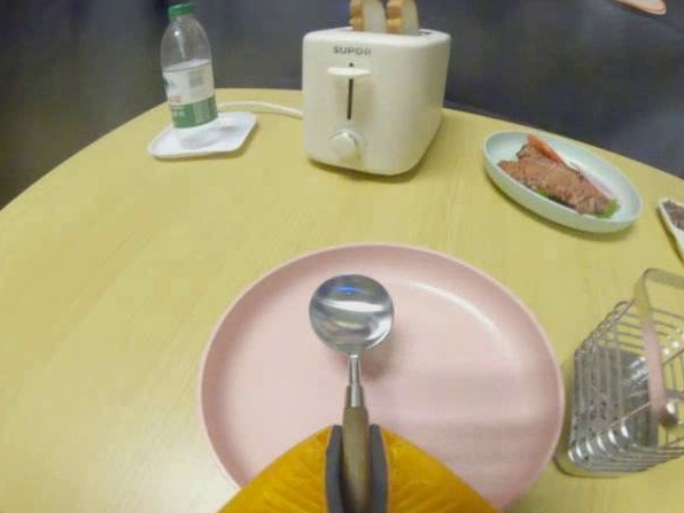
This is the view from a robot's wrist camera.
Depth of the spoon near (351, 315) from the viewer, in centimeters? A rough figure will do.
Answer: 20
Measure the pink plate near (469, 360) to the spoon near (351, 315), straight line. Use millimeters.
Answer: 88
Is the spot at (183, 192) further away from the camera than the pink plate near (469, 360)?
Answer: Yes.
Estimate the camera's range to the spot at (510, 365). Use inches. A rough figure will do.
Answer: 8
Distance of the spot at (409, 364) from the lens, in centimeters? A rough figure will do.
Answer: 22
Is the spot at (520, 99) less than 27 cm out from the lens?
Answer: No.
